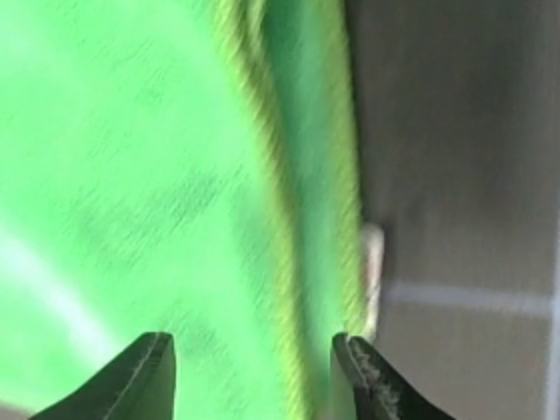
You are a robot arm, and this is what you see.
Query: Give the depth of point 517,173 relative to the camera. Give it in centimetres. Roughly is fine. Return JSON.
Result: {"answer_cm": 16}
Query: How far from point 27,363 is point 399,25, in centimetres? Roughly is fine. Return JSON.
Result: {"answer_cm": 14}
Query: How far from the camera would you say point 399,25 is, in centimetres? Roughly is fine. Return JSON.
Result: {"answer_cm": 16}
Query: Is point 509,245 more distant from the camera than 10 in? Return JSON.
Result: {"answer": false}
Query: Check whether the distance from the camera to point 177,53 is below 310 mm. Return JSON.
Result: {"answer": true}
